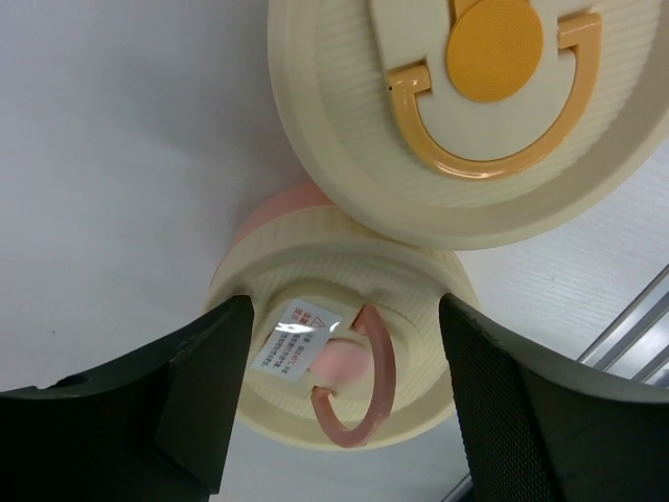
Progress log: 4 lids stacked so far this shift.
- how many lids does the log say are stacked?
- The log says 4 lids are stacked.
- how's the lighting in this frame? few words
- Dim and uneven, with soft shadows
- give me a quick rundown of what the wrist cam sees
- Two round cream-topped items sit on a pale surface, one with an orange loop and the other with a pink loop. The pink one has a white printed sticker and lies between two black gripper fingers. A metallic strip runs along the right side.
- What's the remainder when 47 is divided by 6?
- The remainder is 5, since 6 times 7 is 42.
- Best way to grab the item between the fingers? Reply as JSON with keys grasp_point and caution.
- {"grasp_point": "the raised loop handle", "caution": "close gently and avoid scraping the sticker next to it"}
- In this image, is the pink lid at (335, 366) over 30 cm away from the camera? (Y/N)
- N
